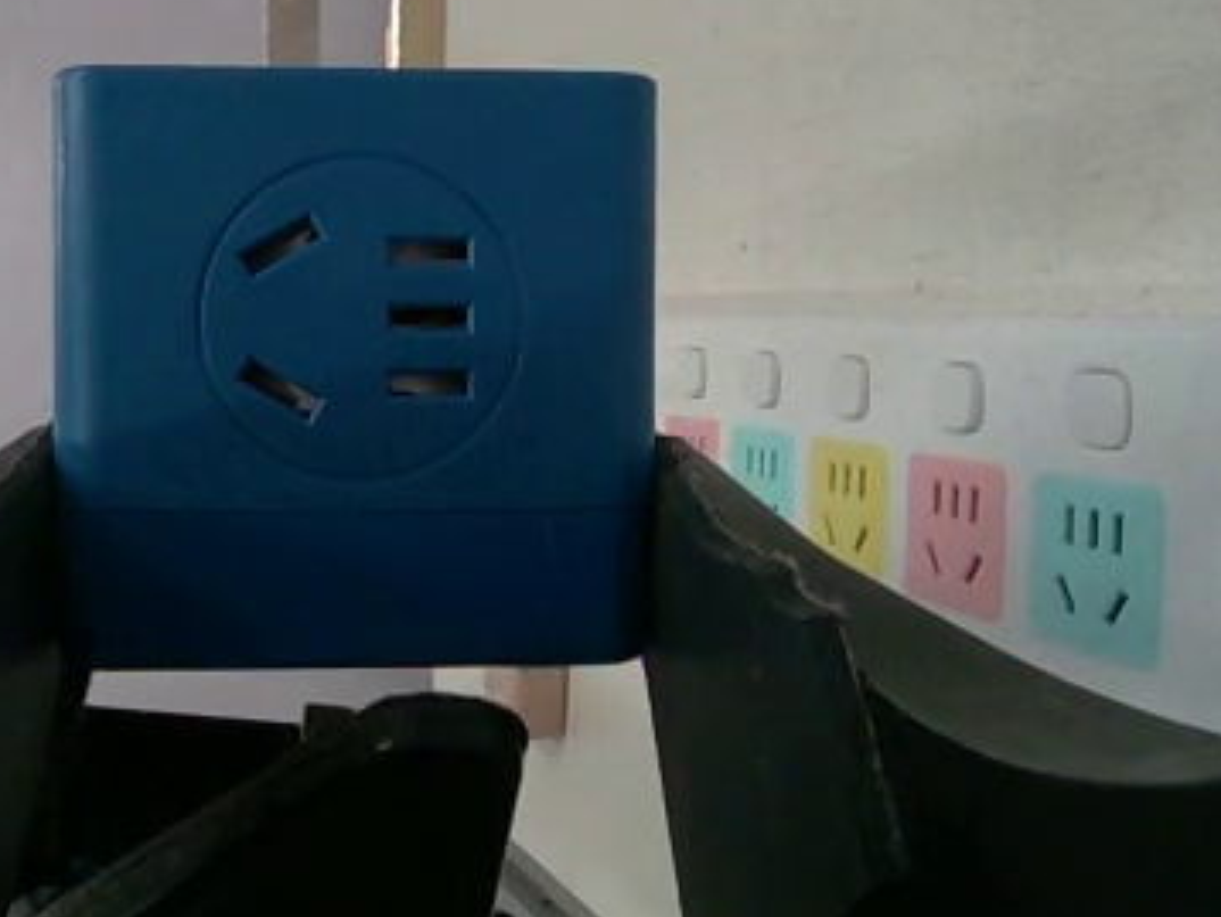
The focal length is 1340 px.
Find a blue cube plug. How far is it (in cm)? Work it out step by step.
Location: (356, 298)
Edge pixels: (354, 69), (354, 663)
Span in the image = 663 − 69 = 594 px
Physical span ≈ 5.8 cm
Depth = focal length × physical span ÷ span in the image = 1340 × 5.8 ÷ 594 = 13.1 cm
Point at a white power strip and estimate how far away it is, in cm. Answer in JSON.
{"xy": [1212, 519], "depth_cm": 23.7}
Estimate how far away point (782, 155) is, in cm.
43.5
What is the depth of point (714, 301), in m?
0.47
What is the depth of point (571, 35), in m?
0.61
